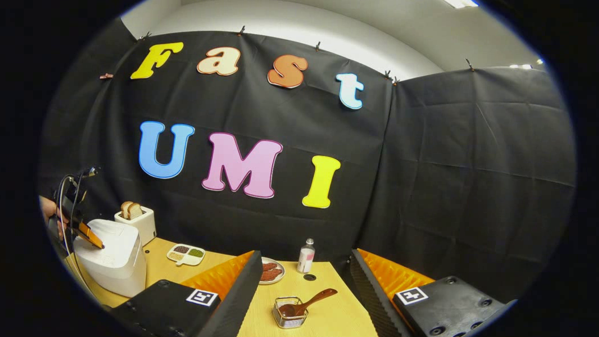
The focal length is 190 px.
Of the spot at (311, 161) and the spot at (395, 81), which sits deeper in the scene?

The spot at (395, 81).

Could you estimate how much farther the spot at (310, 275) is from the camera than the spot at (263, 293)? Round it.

About 6 inches.

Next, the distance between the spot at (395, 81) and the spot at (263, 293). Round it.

About 67 inches.

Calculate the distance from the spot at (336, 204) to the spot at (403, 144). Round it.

About 23 inches.

